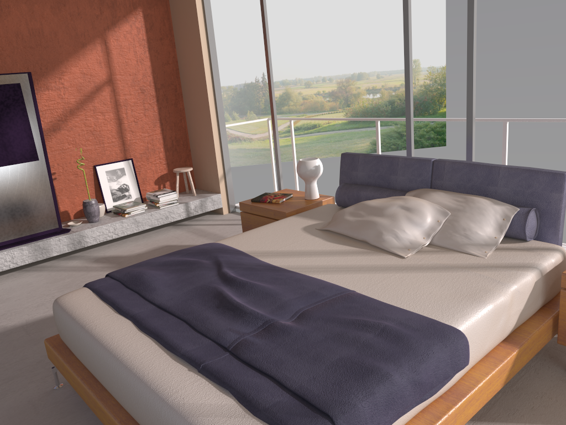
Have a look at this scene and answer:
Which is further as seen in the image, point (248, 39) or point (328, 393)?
point (248, 39)

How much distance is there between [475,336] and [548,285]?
73 cm

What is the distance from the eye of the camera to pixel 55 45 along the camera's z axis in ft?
16.8

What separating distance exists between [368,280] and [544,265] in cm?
90

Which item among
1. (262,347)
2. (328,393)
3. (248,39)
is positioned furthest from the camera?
(248,39)

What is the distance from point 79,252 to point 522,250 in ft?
14.1

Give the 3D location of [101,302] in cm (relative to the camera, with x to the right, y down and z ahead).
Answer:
(-93, 47, 252)

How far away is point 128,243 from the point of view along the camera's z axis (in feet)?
17.6

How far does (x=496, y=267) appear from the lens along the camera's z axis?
248 centimetres

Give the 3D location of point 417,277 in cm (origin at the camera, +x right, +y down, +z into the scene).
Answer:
(67, 33, 246)

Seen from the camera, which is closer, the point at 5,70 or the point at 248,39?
the point at 5,70

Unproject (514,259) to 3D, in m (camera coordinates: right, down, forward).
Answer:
(1.21, 0.24, 2.56)

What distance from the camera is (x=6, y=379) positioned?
9.70 feet

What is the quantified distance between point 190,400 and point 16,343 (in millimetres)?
2299

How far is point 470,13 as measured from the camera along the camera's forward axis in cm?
334

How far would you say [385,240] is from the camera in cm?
287

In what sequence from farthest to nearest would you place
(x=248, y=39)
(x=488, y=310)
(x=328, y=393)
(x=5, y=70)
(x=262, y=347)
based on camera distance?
1. (x=248, y=39)
2. (x=5, y=70)
3. (x=488, y=310)
4. (x=262, y=347)
5. (x=328, y=393)

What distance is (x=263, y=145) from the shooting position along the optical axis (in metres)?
22.8

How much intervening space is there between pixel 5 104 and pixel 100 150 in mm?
1183

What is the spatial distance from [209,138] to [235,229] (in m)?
1.24

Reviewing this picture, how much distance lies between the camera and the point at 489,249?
268 cm

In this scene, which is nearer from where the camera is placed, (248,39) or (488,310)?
(488,310)

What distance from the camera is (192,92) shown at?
5.96m
